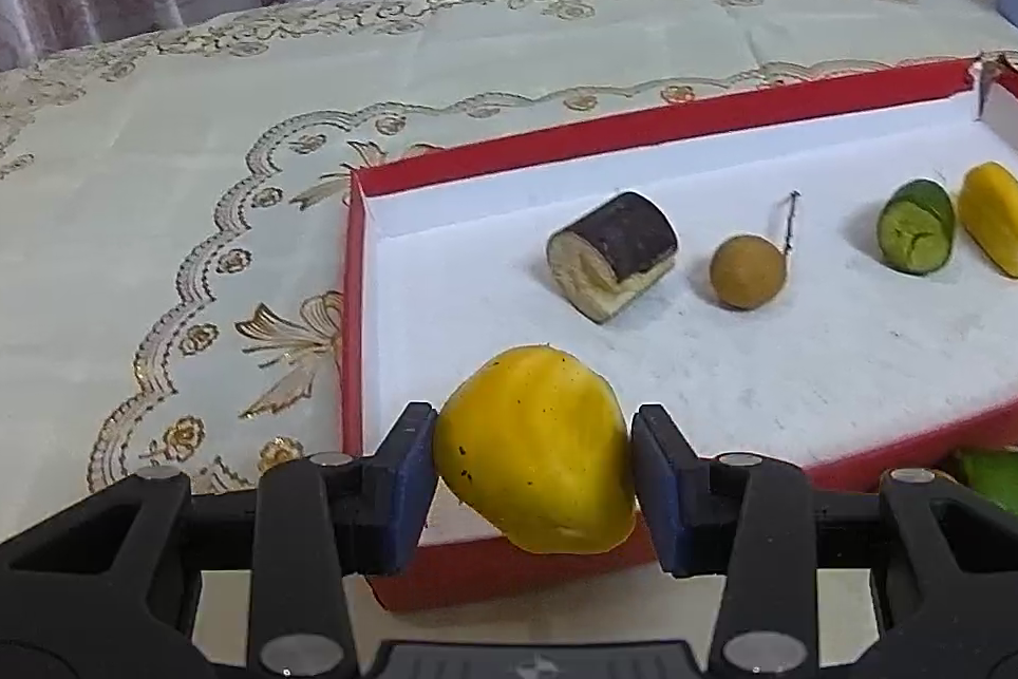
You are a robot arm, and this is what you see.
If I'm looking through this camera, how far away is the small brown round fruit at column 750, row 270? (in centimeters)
27.0
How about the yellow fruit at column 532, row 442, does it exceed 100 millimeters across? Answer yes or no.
no
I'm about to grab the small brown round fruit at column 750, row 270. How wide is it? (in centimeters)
2.8
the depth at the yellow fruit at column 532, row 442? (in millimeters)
131
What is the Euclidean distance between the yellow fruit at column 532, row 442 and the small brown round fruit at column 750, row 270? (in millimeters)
159
